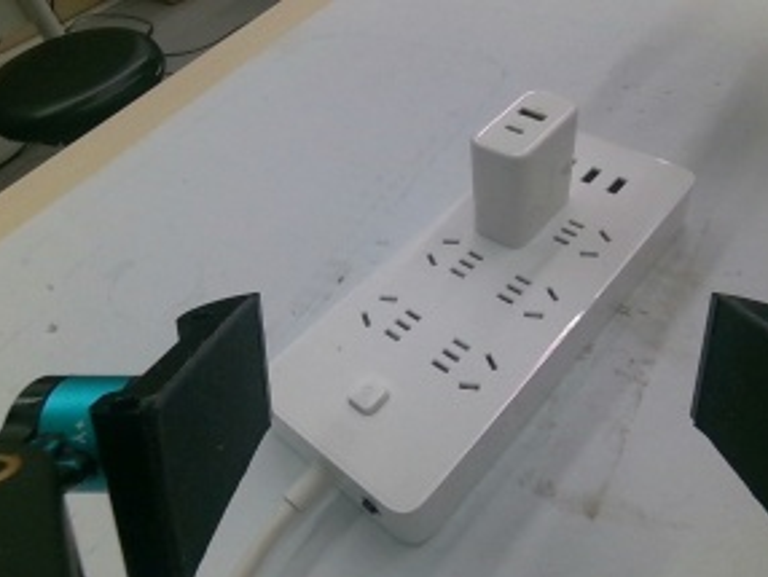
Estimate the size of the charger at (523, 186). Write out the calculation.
True size: about 6.2 cm
Edge pixels: (523, 97), (523, 245)
Apparent size = 245 - 97 = 148 px
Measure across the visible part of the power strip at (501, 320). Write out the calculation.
True size: about 8.7 cm
Edge pixels: (412, 246), (563, 371)
Apparent size = sqrt((563 - 412)^2 + (371 - 246)^2) = 196 px
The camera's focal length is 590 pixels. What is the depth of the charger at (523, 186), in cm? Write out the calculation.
Distance = focal length * true size / apparent size = 590 * 6.2 / 148 = 24.7 cm
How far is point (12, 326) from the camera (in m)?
0.300
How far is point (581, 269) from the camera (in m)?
0.248
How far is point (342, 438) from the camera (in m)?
0.206
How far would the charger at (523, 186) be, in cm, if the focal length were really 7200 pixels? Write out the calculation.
Distance = focal length * true size / apparent size = 7200 * 6.2 / 148 = 301.6 cm
